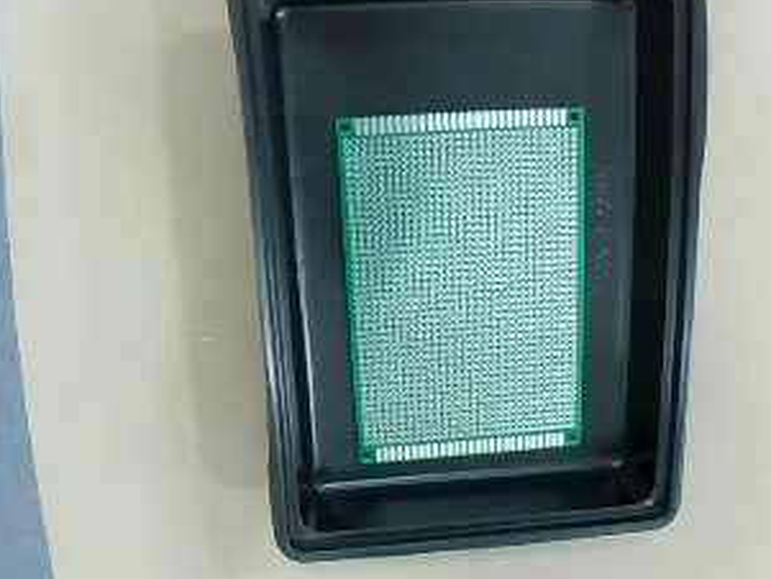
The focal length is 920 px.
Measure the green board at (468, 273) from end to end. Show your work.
Physical span ≈ 11.8 cm
Opposite edges: (460, 114), (478, 454)
Apparent span = √((478 − 460)² + (454 − 114)²) = 340 px
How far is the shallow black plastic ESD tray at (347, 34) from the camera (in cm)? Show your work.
Physical span ≈ 13.3 cm
Opposite edges: (257, 259), (691, 228)
Apparent span = √((691 − 257)² + (259 − 228)²) = 435 px
Distance = focal length × physical span ÷ apparent span = 920 × 13.3 ÷ 435 = 28.1 cm
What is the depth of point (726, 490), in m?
0.340
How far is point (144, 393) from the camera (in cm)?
31.2
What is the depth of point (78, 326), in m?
0.301
